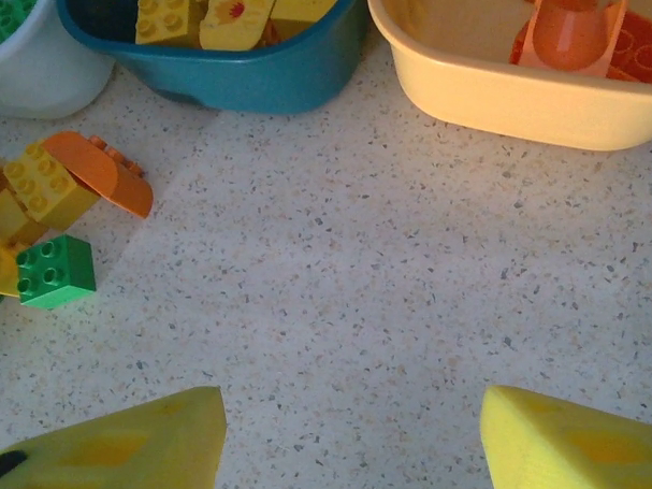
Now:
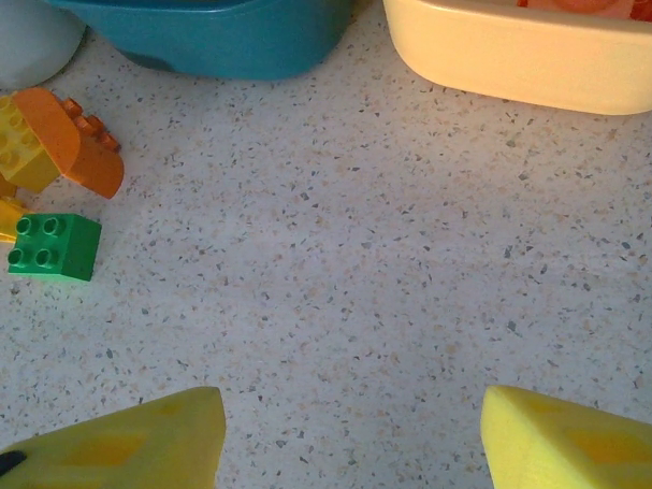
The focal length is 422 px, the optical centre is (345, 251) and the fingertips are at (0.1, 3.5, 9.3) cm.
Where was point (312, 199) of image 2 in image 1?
[325, 223]
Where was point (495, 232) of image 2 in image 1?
[493, 256]
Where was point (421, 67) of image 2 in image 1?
[425, 106]
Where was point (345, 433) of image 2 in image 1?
[357, 438]
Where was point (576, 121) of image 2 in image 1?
[565, 155]
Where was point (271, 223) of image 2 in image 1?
[288, 245]
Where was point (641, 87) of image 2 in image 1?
[621, 130]
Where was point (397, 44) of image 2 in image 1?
[404, 87]
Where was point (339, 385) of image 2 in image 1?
[352, 394]
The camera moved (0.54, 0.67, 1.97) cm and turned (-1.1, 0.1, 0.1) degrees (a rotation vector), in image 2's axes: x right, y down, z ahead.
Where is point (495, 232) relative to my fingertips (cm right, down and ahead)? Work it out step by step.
In image 1: (493, 256)
Lens distortion: small
Without the rotation = (493, 256) rotated by (1.1, -0.1, -0.1) degrees = (492, 248)
Disparity in y = 248 − 232 = 16 px
Pixels from centre = 248 − 251 = -3 px
Depth = (focal length × move down − pixels from centre × move ahead) ÷ disparity = (422 × 0.67 − (-3) × 1.97) ÷ 16 = (282.74 − (-5.91)) ÷ 16 = 288.65 ÷ 16 = 18.0 cm
Right of the camera = (x − centre x) × depth ÷ focal length = (495 − 345) × 18.0 ÷ 422 = 6.4 cm
Down from the camera = (y − centre y) × depth ÷ focal length = (232 − 251) × 18.0 ÷ 422 = -0.8 cm
From the fingertips = (right, down, depth) − fingertips = (6.4, -0.8, 18.0) − (0.1, 3.5, 9.3) = (6.3, -4.3, 8.7) cm
Is that point where the fingertips would close? no
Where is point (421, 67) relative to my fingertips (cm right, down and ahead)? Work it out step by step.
In image 1: (425, 106)
Lens distortion: small
Without the rotation = (425, 106) rotated by (1.1, -0.1, -0.1) degrees = (425, 97)
Disparity in y = 97 − 67 = 30 px
Pixels from centre = 97 − 251 = -154 px
Depth = (focal length × move down − pixels from centre × move ahead) ÷ disparity = (422 × 0.67 − (-154) × 1.97) ÷ 30 = (282.74 − (-303.38)) ÷ 30 = 586.12 ÷ 30 = 19.5 cm
Right of the camera = (x − centre x) × depth ÷ focal length = (421 − 345) × 19.5 ÷ 422 = 3.5 cm
Down from the camera = (y − centre y) × depth ÷ focal length = (67 − 251) × 19.5 ÷ 422 = -8.5 cm
From the fingertips = (right, down, depth) − fingertips = (3.5, -8.5, 19.5) − (0.1, 3.5, 9.3) = (3.4, -12.0, 10.2) cm
Is that point where the fingertips would close? no
